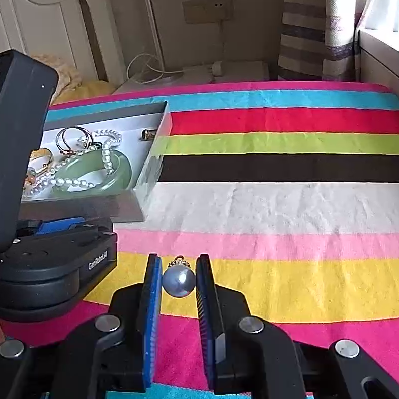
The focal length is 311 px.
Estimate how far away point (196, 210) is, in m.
0.245
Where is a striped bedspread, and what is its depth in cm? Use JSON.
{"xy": [301, 209], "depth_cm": 22.3}
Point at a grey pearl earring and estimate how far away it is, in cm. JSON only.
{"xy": [179, 283], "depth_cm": 11.6}
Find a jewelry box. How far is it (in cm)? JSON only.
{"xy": [144, 178], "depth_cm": 24.3}
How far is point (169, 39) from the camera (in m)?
1.050
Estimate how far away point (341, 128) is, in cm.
30.4
